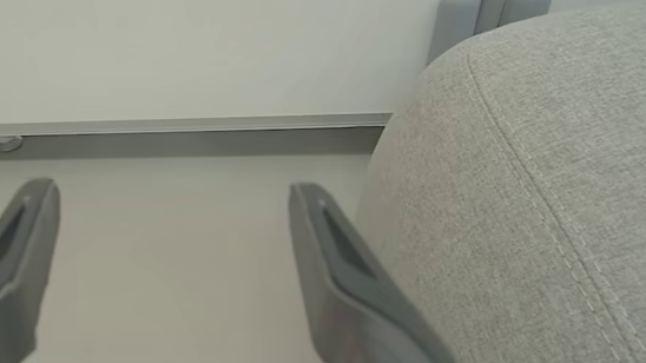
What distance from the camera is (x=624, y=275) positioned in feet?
0.81

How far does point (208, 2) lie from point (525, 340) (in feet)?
1.51

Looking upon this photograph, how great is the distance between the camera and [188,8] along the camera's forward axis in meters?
0.59

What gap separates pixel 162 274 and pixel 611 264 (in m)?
0.46

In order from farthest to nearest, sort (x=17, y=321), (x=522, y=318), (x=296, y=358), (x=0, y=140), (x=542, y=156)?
(x=0, y=140) > (x=296, y=358) > (x=542, y=156) > (x=522, y=318) > (x=17, y=321)

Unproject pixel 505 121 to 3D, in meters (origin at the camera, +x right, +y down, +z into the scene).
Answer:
(0.085, -0.030, 0.317)

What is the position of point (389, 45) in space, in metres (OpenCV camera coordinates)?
(0.068, -0.146, 0.660)

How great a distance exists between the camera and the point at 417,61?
0.68 meters

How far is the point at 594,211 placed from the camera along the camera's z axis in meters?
0.27

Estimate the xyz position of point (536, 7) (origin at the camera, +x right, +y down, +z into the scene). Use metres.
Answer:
(0.205, -0.173, 0.643)

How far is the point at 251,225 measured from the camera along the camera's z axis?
0.68 metres

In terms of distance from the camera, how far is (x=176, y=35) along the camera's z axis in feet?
2.02

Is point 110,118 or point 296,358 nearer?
point 296,358

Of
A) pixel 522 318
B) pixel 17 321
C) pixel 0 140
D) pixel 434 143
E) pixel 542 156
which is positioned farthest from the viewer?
pixel 0 140

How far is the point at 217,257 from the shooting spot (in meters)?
0.64

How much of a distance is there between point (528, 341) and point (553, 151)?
3.43 inches

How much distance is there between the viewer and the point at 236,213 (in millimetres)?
687

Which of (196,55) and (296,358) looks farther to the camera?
(196,55)

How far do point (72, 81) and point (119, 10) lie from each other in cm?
11.3

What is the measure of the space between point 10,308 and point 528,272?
0.23 metres

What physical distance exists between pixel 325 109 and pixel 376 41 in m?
0.10

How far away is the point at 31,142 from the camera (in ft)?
2.46

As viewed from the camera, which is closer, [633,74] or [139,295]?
[633,74]
